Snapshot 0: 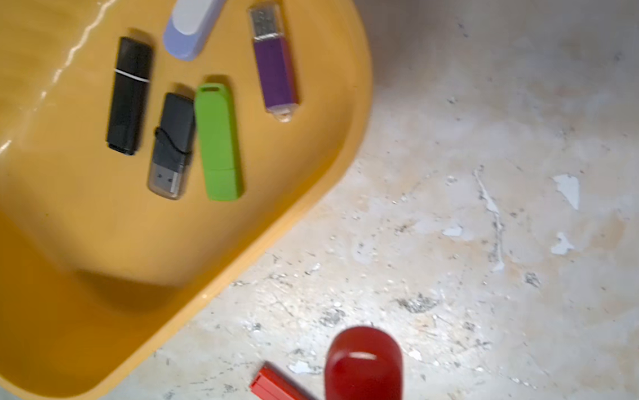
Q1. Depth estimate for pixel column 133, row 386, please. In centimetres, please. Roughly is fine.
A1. 27cm

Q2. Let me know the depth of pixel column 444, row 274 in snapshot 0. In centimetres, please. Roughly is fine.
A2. 21cm

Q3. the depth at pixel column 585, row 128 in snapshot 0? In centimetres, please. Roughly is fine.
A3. 19cm

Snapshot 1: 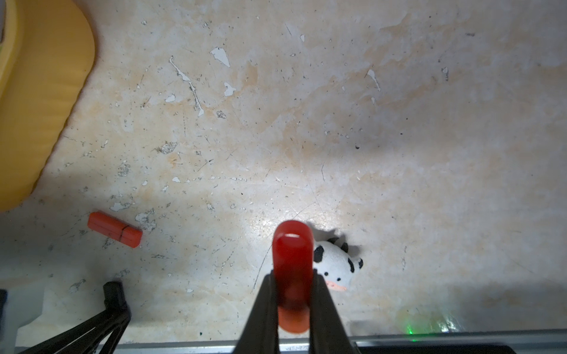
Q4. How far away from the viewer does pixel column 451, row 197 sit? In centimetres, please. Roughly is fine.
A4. 20cm

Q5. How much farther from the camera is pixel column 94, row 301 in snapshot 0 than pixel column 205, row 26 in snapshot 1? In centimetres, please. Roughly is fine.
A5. 7cm

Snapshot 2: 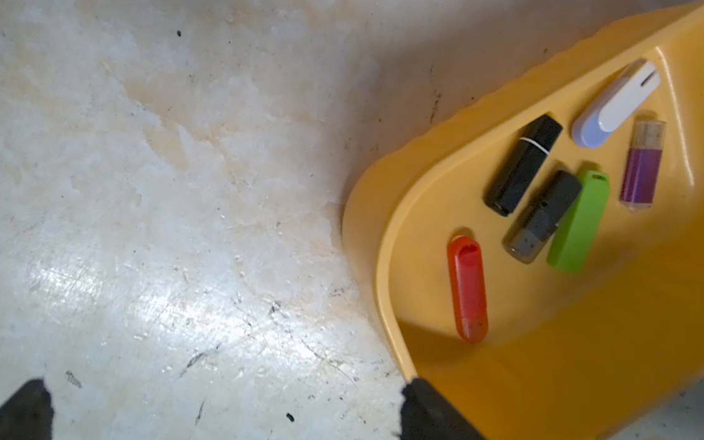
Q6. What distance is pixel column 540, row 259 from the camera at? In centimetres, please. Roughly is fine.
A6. 30cm

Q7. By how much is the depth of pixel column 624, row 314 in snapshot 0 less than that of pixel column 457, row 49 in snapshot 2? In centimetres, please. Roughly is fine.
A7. 5cm

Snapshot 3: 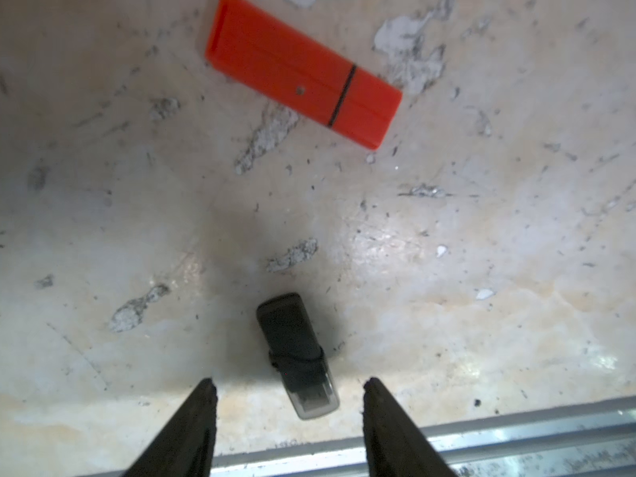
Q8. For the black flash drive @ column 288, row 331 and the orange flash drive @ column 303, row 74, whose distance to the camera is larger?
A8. the black flash drive

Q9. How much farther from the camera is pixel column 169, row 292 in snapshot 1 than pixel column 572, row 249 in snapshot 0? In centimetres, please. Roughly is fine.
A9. 4cm

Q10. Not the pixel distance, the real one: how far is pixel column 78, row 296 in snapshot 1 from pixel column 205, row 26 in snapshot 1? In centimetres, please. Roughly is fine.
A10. 32cm

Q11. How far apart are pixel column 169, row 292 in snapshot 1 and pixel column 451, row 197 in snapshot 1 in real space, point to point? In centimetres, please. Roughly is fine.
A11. 32cm

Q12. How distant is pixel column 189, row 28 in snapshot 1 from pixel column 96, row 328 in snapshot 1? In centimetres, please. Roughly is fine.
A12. 29cm

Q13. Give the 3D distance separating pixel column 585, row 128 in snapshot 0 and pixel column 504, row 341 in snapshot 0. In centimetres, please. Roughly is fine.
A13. 12cm

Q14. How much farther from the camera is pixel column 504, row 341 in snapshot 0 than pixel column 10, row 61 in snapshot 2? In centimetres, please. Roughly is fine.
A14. 5cm

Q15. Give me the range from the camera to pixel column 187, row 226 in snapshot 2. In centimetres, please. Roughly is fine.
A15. 21cm

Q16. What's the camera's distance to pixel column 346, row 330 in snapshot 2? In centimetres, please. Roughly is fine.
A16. 27cm

